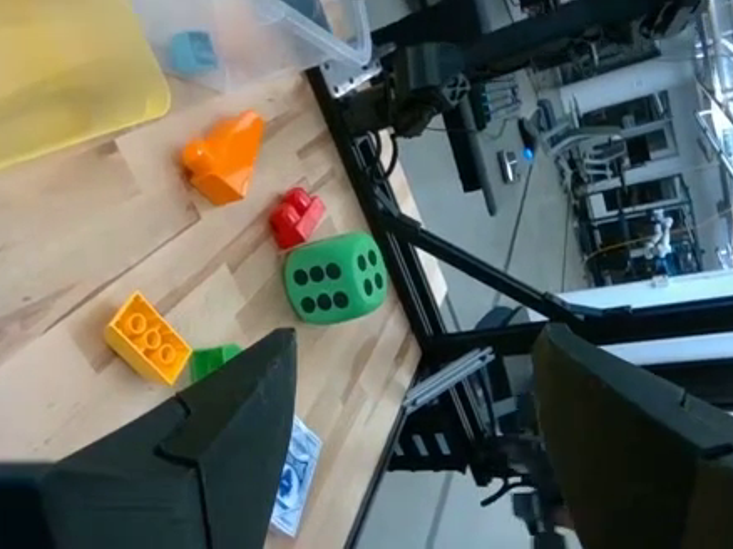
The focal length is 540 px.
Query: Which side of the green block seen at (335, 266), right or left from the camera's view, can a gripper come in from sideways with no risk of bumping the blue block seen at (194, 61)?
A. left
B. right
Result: B.
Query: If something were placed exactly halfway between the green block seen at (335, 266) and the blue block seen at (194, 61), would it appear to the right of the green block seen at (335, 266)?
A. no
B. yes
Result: A.
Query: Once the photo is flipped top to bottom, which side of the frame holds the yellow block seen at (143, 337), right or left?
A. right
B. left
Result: B.
